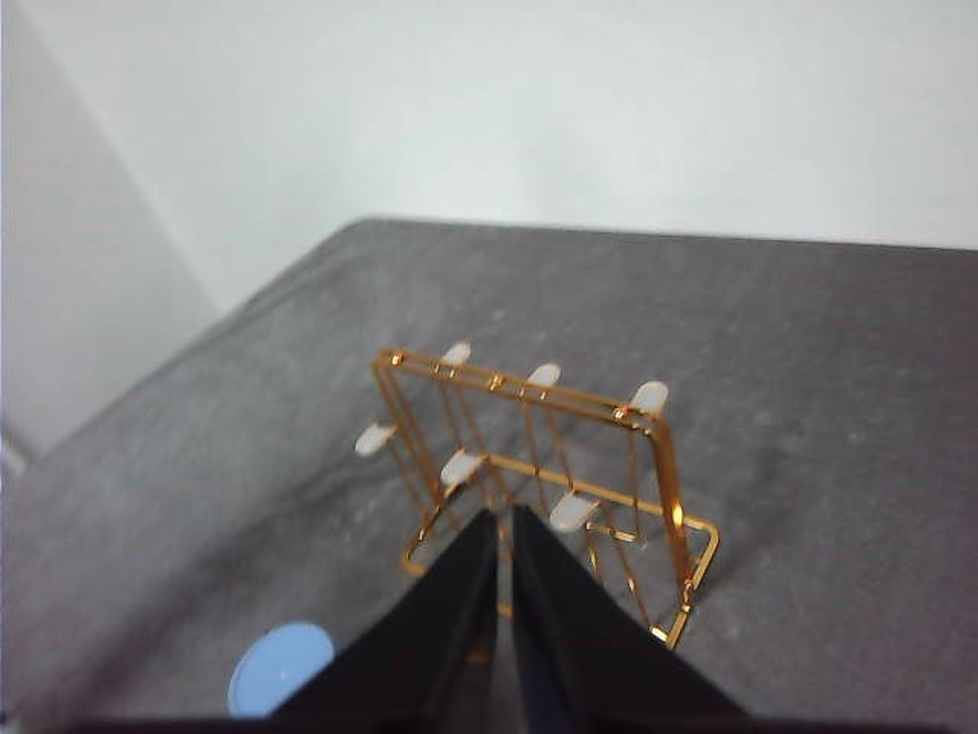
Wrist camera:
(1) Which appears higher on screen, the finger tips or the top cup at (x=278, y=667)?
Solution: the finger tips
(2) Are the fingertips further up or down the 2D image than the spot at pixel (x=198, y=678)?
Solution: up
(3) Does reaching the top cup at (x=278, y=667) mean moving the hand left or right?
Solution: left
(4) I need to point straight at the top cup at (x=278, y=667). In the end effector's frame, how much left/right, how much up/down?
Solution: 11.1 centimetres to the left, 19.2 centimetres down
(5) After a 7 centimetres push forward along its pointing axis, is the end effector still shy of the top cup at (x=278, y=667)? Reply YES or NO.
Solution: YES
